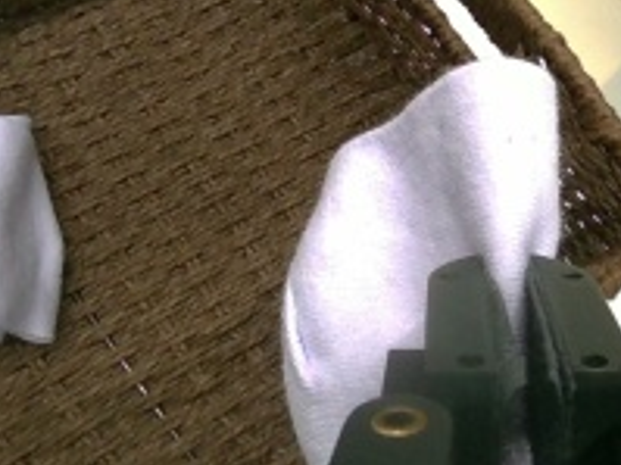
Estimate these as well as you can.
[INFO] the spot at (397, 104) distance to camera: 352 millimetres
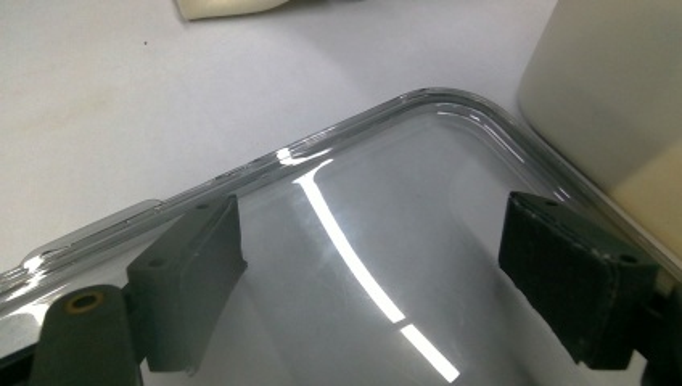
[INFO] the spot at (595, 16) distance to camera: 93 millimetres
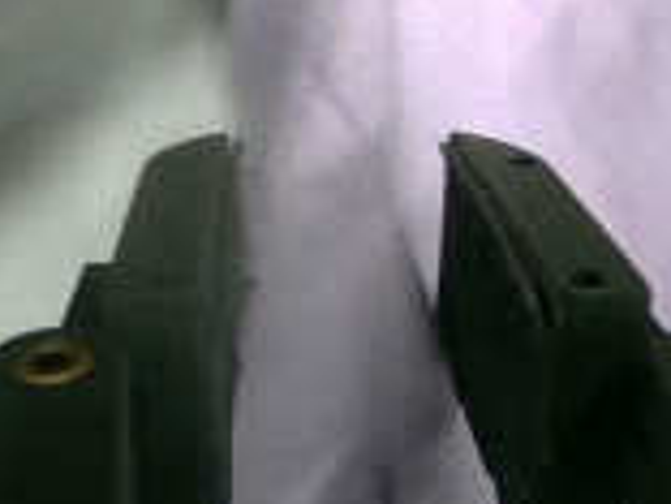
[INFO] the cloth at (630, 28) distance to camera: 136 millimetres
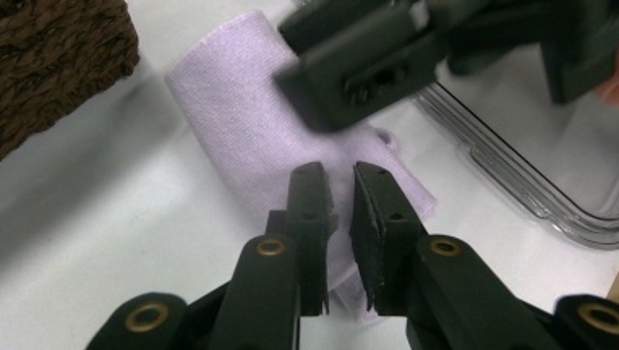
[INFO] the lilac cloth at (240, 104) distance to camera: 95 millimetres
